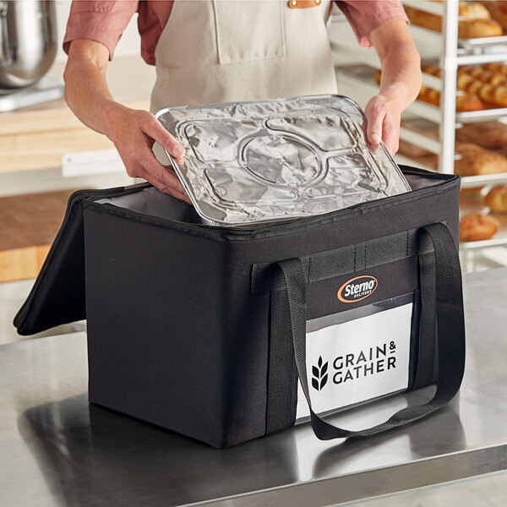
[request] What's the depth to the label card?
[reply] The label card sits about 1.88m away.
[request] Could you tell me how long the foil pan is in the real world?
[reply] Best guess, 0.34m.
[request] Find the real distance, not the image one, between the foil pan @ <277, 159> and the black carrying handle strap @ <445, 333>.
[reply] Close to 0.36m.
